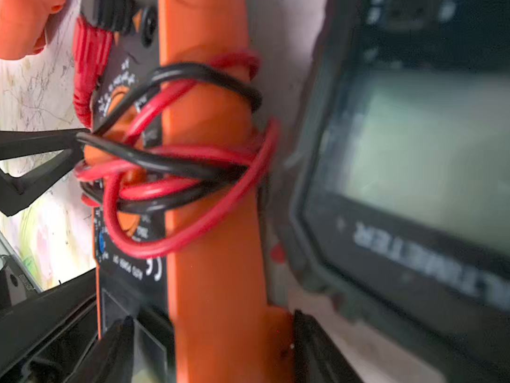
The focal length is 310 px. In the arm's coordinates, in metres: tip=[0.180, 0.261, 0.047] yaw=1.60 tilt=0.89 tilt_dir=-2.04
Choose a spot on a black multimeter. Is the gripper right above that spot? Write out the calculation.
Black multimeter: at (470, 87)
Spot straight below the gripper: (210, 334)
Offset right in the image: about 0.059 m
Offset up in the image: about 0.062 m
Image right, in the arm's axes = (cos(yaw), sin(yaw)) = (cos(1.60), sin(1.60)) = (-0.029, 1.000)
Image up, in the arm's axes = (-sin(yaw), cos(yaw)) = (-1.000, -0.029)
Move = offset right * image right + offset up * image up = 0.059 * (-0.029, 1.000) + 0.062 * (-1.000, -0.029) = (-0.064, 0.057) m
New position = tip + move = (0.180, 0.261) + (-0.064, 0.057) = (0.116, 0.318) m
Length of the move = sqrt((-0.064)^2 + 0.057^2) = 0.086 m
Lined up (within 0.02 m)? 0.086 >= 0.02, so no
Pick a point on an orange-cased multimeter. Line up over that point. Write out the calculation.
Orange-cased multimeter: at (211, 365)
Spot straight below the gripper: (210, 334)
Offset right in the image: about 0.017 m
Offset up in the image: about 0.008 m (measured parallel to the ground, though from here the point appears below the landing spot)
Image right, in the arm's axes = (cos(yaw), sin(yaw)) = (cos(1.60), sin(1.60)) = (-0.029, 1.000)
Image up, in the arm's axes = (-sin(yaw), cos(yaw)) = (-1.000, -0.029)
Move = offset right * image right + offset up * image up = 0.017 * (-0.029, 1.000) + 0.008 * (-1.000, -0.029) = (-0.008, 0.017) m
New position = tip + move = (0.180, 0.261) + (-0.008, 0.017) = (0.172, 0.278) m
Length of the move = sqrt((-0.008)^2 + 0.017^2) = 0.019 m
Lined up already (within 0.02 m)? 0.019 < 0.02, so yes
